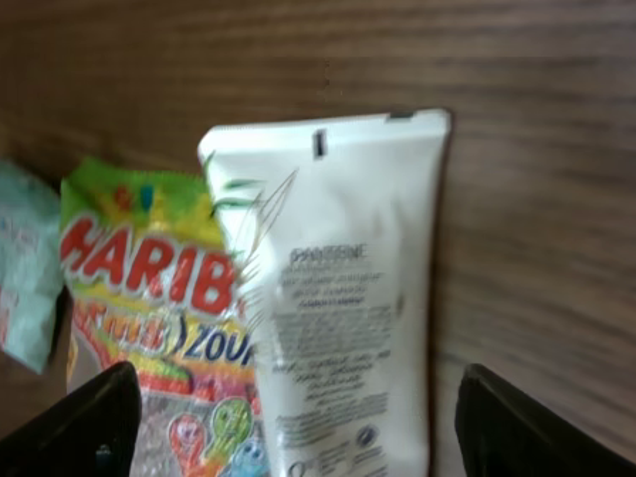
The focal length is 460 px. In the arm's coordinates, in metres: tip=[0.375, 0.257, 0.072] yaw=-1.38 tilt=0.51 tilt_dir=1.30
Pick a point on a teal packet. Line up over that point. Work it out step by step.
Teal packet: at (2, 280)
Where the gripper would land: (375, 300)
Error right in the image ≈ -0.190 m
Error up in the image ≈ -0.023 m, after correcting for the viewing angle (in raw pixels, the point is above the landing spot)
Image right, in the arm's axes = (cos(yaw), sin(yaw)) = (cos(-1.38), sin(-1.38)) = (0.190, -0.982)
Image up, in the arm's axes = (-sin(yaw), cos(yaw)) = (0.982, 0.190)
Move = error right · image right + error up · image up = -0.190 · (0.190, -0.982) + (-0.023) · (0.982, 0.190) = (-0.059, 0.182) m
Target = tip + move = (0.375, 0.257) + (-0.059, 0.182) = (0.316, 0.439) m
Distance to move = √((-0.059)² + 0.182²) = 0.191 m
Lined up to begin with (within 0.02 m)? 0.191 ≥ 0.02, so no
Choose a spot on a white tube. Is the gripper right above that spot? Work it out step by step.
White tube: at (322, 185)
Where the gripper would land: (375, 300)
Error right in the image ≈ -0.016 m
Error up in the image ≈ 0.036 m
Image right, in the arm's axes = (cos(yaw), sin(yaw)) = (cos(-1.38), sin(-1.38)) = (0.190, -0.982)
Image up, in the arm's axes = (-sin(yaw), cos(yaw)) = (0.982, 0.190)
Move = error right · image right + error up · image up = -0.016 · (0.190, -0.982) + 0.036 · (0.982, 0.190) = (0.032, 0.023) m
Target = tip + move = (0.375, 0.257) + (0.032, 0.023) = (0.407, 0.280) m
Distance to move = √(0.032² + 0.023²) = 0.039 m
Lined up (within 0.02 m)? 0.039 ≥ 0.02, so no
